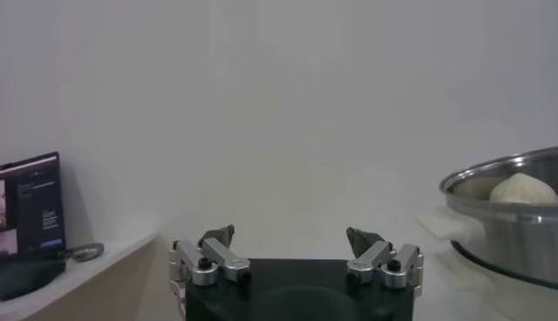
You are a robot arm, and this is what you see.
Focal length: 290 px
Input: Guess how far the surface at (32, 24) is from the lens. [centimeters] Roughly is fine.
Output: 72 centimeters
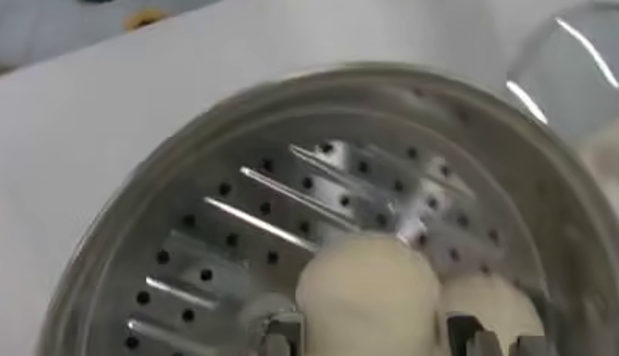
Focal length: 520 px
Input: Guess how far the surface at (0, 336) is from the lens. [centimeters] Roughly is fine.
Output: 39 centimeters
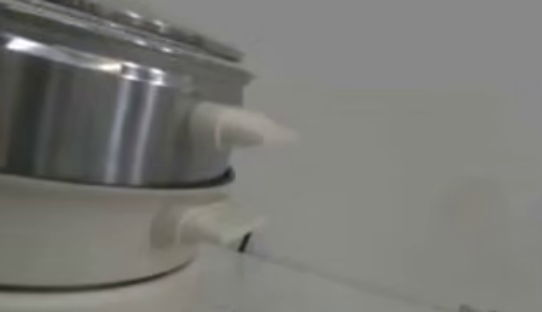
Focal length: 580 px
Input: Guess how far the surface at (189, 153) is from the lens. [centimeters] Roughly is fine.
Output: 33 centimeters
